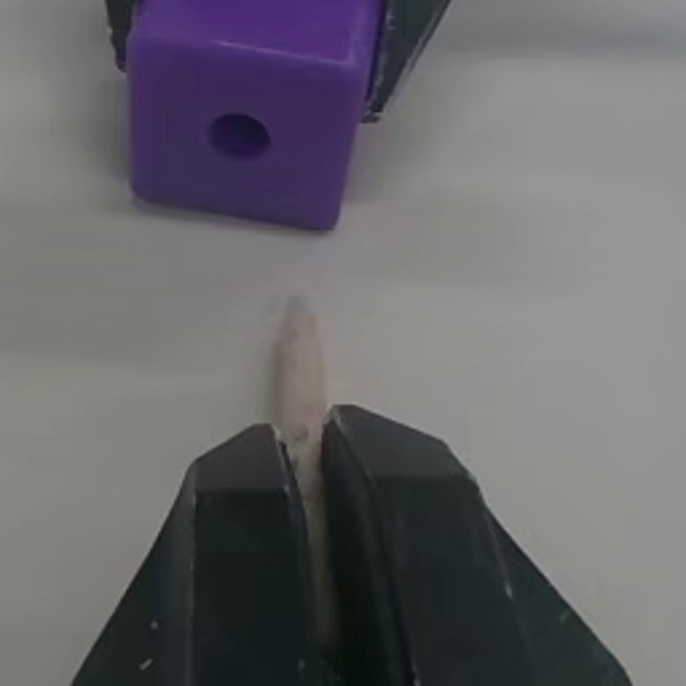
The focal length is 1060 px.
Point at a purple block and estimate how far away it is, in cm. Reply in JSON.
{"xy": [255, 25], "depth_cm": 12.6}
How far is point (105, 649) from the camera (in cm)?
6.9
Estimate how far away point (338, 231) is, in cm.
14.1
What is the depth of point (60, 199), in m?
0.14
